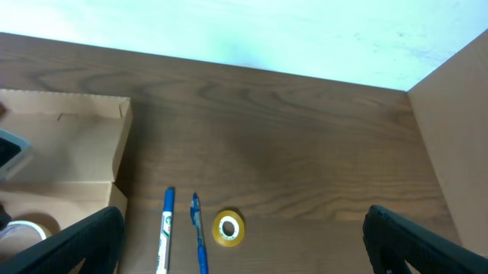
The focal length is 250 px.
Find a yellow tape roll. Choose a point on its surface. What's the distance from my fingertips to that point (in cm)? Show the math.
Where the fingertips would meet: pixel (241, 226), depth ≈ 9.5 cm
Yellow tape roll: pixel (227, 239), depth ≈ 40.7 cm
Forward = object depth - fingertip depth = 40.7 - 9.5 = 31.2 cm
Right of the fingertips ≈ -2.3 cm
Down from the fingertips ≈ 13.6 cm
Total distance = √(forward² + right² + down²) = √(31.2² + (-2.3)² + 13.6²) = 34.1 cm
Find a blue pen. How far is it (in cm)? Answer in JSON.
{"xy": [195, 211], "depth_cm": 42.9}
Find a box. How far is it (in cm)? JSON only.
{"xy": [73, 125], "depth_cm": 39.1}
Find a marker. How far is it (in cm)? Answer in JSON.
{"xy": [165, 236], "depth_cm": 39.4}
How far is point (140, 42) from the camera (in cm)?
54.4
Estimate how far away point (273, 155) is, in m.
0.511
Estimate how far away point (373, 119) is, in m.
0.608
